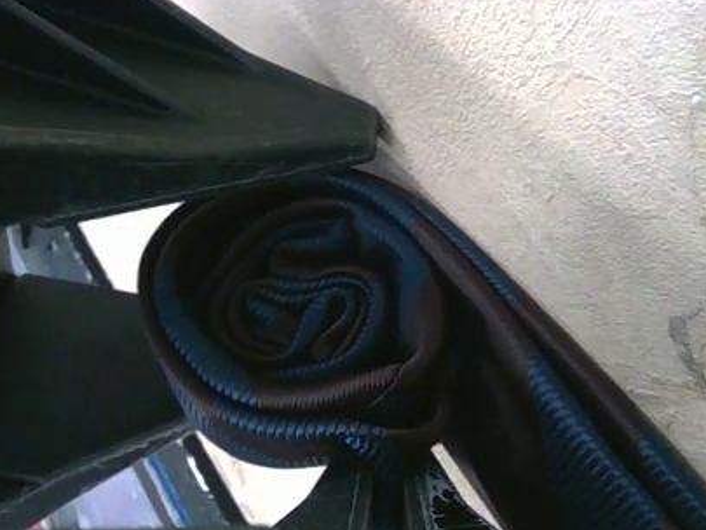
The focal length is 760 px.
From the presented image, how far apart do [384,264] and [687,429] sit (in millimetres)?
61

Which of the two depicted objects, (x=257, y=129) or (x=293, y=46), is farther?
(x=293, y=46)

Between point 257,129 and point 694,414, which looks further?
point 257,129

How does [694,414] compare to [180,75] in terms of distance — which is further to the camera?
[180,75]

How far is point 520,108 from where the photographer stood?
0.389 feet

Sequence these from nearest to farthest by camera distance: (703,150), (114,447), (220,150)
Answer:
(703,150)
(220,150)
(114,447)

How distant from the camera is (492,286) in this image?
5.19 inches

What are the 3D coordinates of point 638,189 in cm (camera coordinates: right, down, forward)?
(4.1, -1.1, 10.5)

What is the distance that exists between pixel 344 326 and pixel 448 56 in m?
0.052

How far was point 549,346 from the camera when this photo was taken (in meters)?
0.124

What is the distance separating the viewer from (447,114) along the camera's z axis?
13.4cm

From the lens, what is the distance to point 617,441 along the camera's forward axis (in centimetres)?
11.6

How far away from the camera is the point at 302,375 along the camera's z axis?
0.136 meters

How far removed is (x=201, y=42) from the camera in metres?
0.142

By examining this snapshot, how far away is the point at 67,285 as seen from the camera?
0.195m

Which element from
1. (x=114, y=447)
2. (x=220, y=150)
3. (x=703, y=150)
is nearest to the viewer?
(x=703, y=150)

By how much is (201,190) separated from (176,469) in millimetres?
294

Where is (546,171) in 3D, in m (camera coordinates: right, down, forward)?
(0.031, -0.015, 0.118)

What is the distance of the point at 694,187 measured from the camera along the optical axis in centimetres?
9.7

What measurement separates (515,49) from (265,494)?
9.01 inches

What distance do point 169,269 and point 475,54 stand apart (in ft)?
0.222

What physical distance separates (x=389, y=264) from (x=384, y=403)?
2.7 cm

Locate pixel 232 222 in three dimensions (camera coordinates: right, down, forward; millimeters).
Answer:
(-23, -8, 150)
